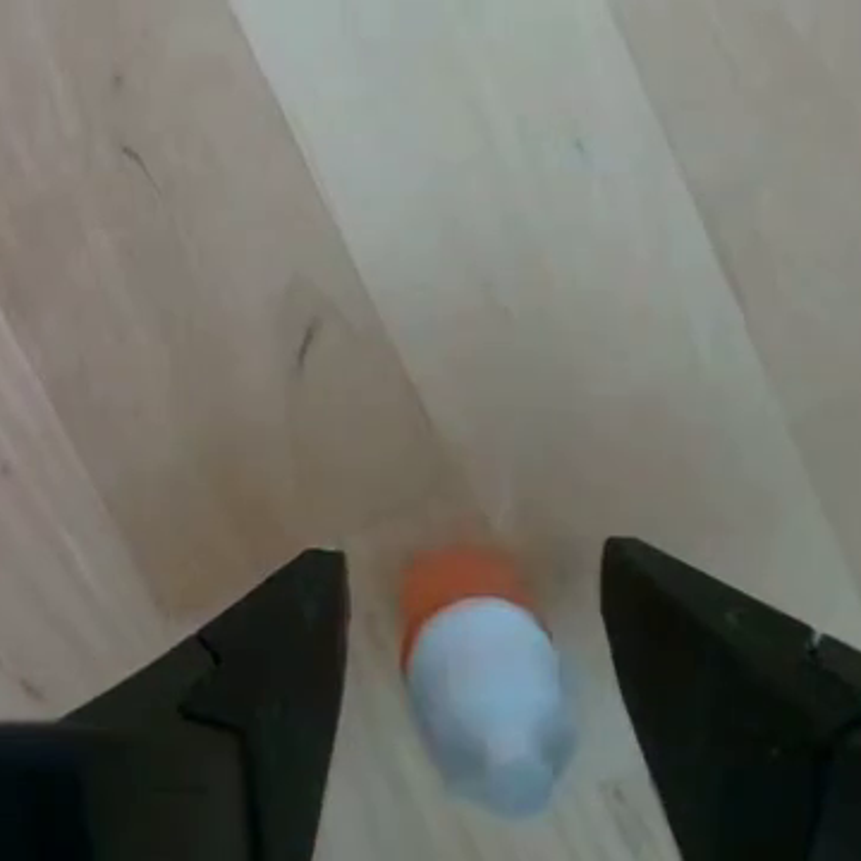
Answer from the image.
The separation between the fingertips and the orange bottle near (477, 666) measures 2.4 cm.
